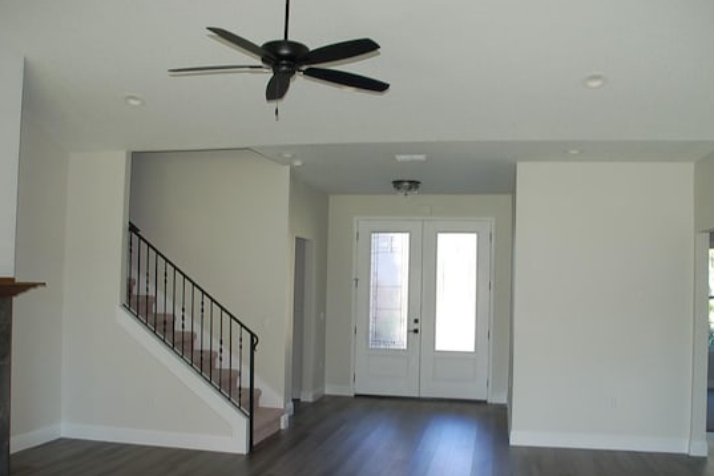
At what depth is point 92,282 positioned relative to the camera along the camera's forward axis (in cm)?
635

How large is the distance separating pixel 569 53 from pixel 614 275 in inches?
109

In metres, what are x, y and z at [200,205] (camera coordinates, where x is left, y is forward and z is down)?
(1.84, 7.41, -0.38)

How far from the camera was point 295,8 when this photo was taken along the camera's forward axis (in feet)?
13.8

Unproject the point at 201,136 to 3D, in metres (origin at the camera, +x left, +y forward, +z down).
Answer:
(1.46, 5.96, -0.96)

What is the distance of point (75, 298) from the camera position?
20.9 ft

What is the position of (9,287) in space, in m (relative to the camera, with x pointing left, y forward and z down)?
(2.60, 4.73, 0.38)

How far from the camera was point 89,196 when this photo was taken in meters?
6.41

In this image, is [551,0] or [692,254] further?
[692,254]

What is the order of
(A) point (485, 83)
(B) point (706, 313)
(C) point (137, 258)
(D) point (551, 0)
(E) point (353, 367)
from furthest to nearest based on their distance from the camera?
(E) point (353, 367) > (C) point (137, 258) > (B) point (706, 313) > (A) point (485, 83) > (D) point (551, 0)

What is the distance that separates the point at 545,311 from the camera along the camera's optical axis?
250 inches

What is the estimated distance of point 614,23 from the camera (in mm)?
4093

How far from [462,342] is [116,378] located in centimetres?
451

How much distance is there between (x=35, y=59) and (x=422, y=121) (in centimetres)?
310

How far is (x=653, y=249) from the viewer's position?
20.6 ft

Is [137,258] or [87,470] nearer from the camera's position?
[87,470]

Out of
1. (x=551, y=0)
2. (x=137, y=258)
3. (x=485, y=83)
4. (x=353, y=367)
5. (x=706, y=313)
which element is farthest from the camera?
(x=353, y=367)

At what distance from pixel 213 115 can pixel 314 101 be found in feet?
3.18

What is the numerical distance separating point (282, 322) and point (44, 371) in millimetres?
2428

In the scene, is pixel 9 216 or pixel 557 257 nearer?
pixel 9 216

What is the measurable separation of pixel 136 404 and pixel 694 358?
216 inches

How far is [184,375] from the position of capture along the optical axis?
5999 mm

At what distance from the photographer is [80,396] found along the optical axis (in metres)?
6.29
